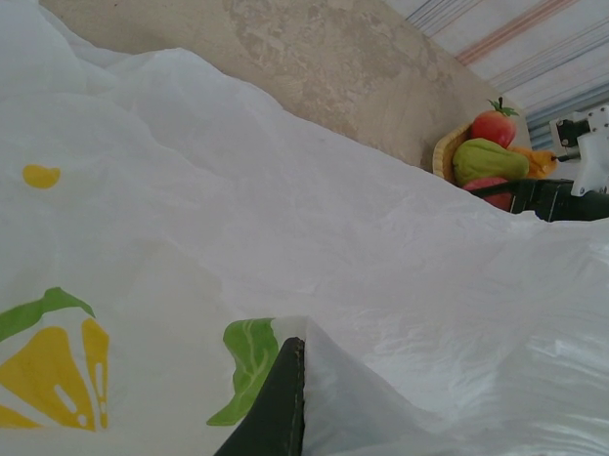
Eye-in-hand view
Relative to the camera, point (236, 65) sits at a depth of 31.0 centimetres.
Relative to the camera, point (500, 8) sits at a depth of 51.2 centimetres.
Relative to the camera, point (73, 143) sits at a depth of 20.9 centimetres.
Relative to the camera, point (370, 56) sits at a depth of 44.4 centimetres.
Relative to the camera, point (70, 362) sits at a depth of 18.6 centimetres.
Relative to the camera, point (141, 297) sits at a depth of 21.4 centimetres.
